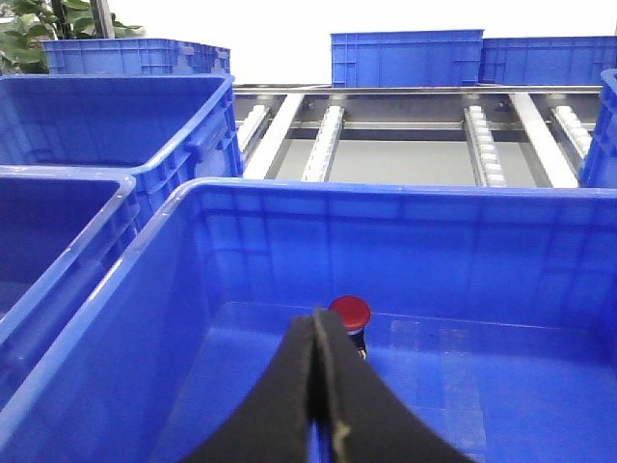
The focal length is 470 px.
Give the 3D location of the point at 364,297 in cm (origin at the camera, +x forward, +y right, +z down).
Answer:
(50.0, 5.6, 8.1)

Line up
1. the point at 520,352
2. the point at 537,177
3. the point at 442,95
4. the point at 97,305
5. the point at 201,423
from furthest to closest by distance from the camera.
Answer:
the point at 442,95, the point at 537,177, the point at 520,352, the point at 201,423, the point at 97,305

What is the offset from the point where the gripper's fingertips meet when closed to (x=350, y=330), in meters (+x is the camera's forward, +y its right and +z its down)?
(0.294, 0.033, 0.063)

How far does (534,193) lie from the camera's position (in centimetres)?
40.4

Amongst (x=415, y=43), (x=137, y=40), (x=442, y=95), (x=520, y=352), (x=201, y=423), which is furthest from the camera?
(x=137, y=40)

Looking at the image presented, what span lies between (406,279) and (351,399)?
0.41 m

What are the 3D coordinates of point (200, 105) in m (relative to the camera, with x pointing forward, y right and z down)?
(0.759, -0.180, -0.186)

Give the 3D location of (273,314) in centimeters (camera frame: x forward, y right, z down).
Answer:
(52.1, -4.3, 10.3)

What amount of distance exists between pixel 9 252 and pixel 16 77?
0.38 meters

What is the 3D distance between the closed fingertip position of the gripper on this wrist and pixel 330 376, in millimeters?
32

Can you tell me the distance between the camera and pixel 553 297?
458 mm

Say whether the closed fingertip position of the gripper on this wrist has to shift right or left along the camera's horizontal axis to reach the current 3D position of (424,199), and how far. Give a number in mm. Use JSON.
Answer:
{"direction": "right", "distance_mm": 99}

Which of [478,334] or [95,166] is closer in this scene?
[478,334]

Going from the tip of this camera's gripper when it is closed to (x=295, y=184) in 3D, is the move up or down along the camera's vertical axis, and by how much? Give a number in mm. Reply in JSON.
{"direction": "up", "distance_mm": 67}

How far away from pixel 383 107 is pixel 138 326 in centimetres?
80.4

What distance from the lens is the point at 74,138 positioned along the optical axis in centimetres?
84.4

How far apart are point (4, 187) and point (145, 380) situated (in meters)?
0.30

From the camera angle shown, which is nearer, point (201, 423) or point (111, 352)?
point (111, 352)

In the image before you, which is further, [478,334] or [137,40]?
[137,40]

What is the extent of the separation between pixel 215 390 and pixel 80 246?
18.1 centimetres

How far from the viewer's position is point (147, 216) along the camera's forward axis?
49.6 centimetres

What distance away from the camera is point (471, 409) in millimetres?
414

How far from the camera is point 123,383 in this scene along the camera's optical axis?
35.4 cm

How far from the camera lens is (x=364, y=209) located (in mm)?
438

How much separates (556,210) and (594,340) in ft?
0.50

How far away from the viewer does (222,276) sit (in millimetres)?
519

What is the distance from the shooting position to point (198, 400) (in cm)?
43.8
